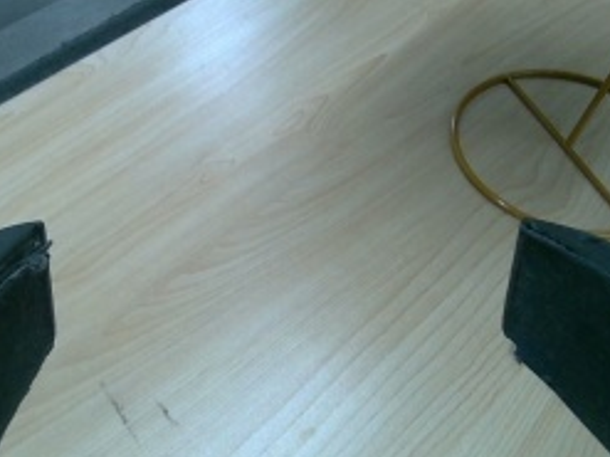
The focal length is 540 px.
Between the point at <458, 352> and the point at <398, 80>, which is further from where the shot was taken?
The point at <398, 80>
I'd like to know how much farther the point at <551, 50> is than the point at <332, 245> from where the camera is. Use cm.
11.0 cm
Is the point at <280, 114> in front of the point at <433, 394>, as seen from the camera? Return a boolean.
False
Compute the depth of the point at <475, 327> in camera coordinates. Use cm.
32.3 cm
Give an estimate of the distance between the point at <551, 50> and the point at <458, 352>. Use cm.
27.8 cm
